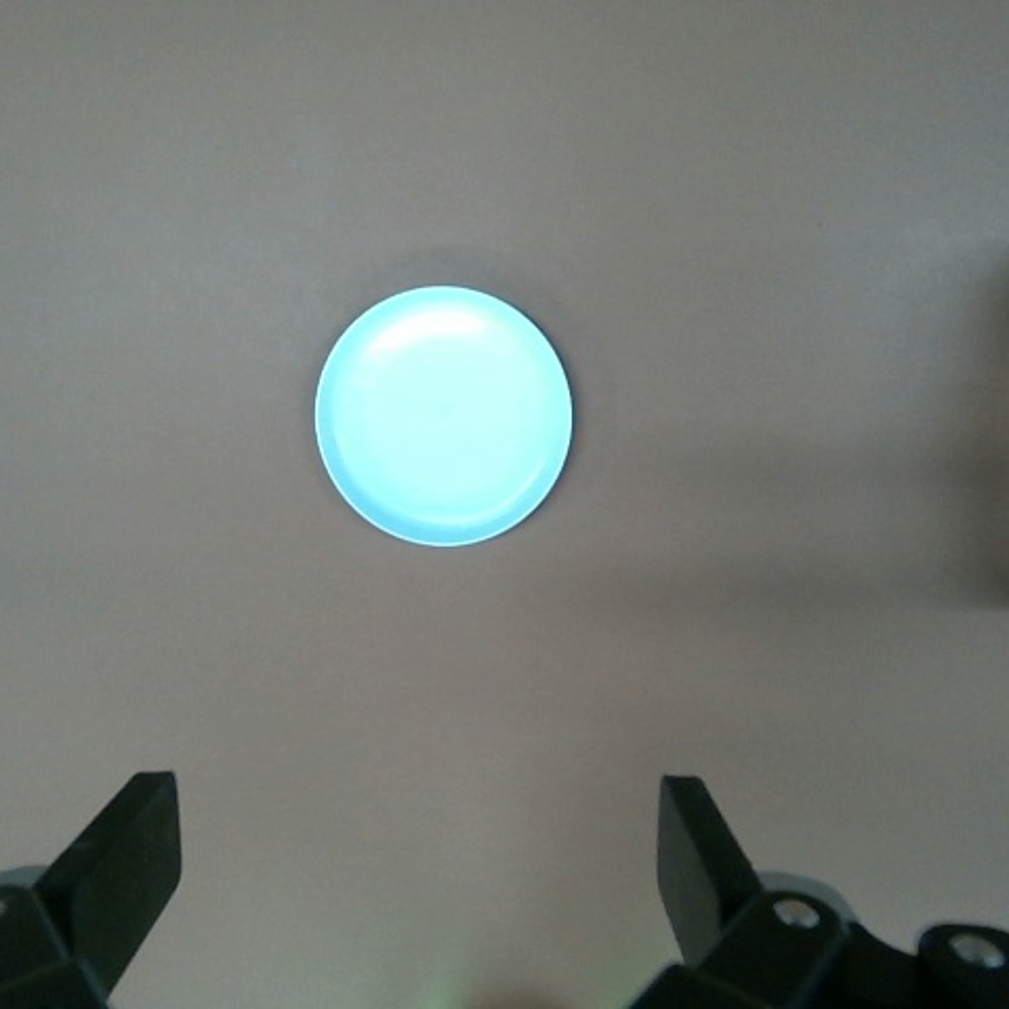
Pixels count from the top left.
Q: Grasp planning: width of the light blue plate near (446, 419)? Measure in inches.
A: Something like 7.2 in.
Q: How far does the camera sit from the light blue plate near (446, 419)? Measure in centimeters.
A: 59.7 cm from the camera.
